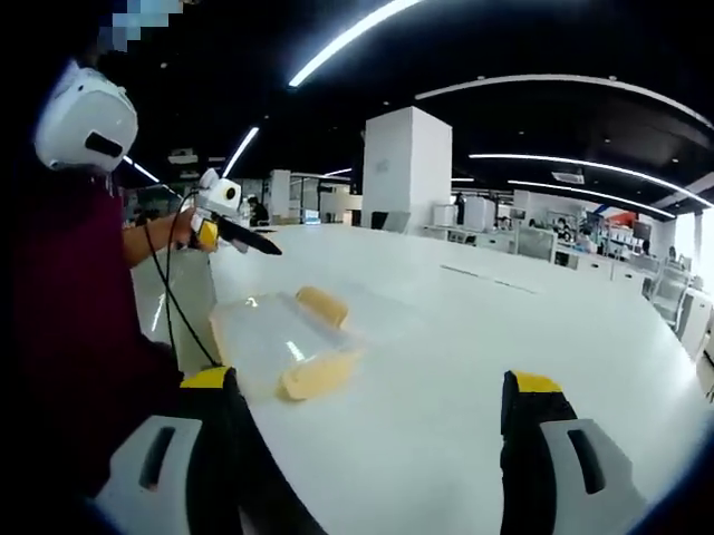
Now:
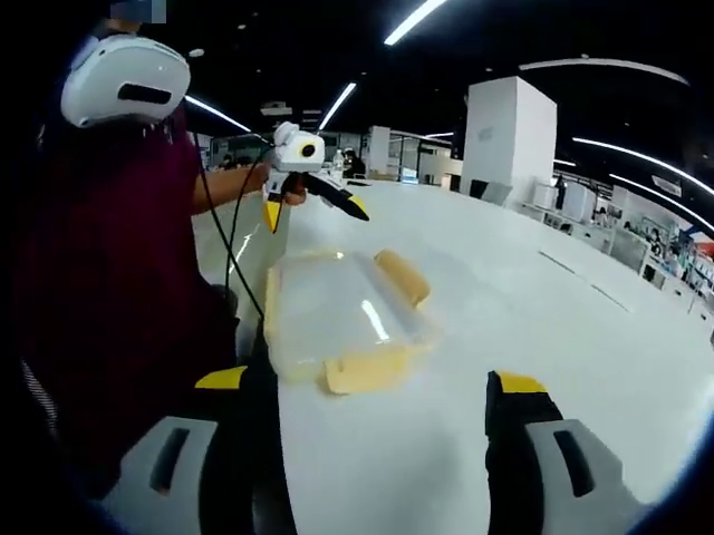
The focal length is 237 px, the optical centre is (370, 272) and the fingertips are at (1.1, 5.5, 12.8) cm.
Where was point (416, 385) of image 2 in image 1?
[358, 386]
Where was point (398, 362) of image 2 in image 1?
[340, 370]
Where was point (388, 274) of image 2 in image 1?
[310, 306]
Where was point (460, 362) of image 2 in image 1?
[391, 365]
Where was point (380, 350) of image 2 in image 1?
[324, 361]
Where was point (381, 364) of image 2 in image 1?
[327, 372]
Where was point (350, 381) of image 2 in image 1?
[305, 389]
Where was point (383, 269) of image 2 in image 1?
[304, 303]
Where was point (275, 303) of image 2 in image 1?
[222, 341]
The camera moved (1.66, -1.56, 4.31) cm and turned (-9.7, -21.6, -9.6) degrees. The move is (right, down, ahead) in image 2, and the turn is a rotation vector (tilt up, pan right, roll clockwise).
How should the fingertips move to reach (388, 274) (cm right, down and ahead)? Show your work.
Same point in image 1: (310, 306)
Lens distortion: too large to triangulate
Estimated depth ≈ 27.6 cm
Right of the camera = (x − centre x) × depth / focal length = (388 − 370) × 27.6 / 237 = 2.1 cm
Down from the camera = (y − centre y) × depth / focal length = (274 − 272) × 27.6 / 237 = 0.2 cm
From the fingertips = (right, down, depth) − fingertips = (2.1, 0.2, 27.6) − (1.1, 5.5, 12.8) = (1.0, -5.3, 14.8) cm
Would closing now pinch that exact spot? no
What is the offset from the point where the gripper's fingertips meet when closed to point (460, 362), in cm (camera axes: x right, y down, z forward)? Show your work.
Same point in image 1: (391, 365)
Lens distortion: too large to triangulate
Estimated depth ≈ 17.6 cm
Right of the camera ≈ 7.4 cm
Down from the camera ≈ 7.5 cm
From the fingertips = (right, down, depth) − fingertips = (7.4, 7.5, 17.6) − (1.1, 5.5, 12.8) = (6.3, 2.0, 4.8) cm
Would closing now pinch that exact spot? no
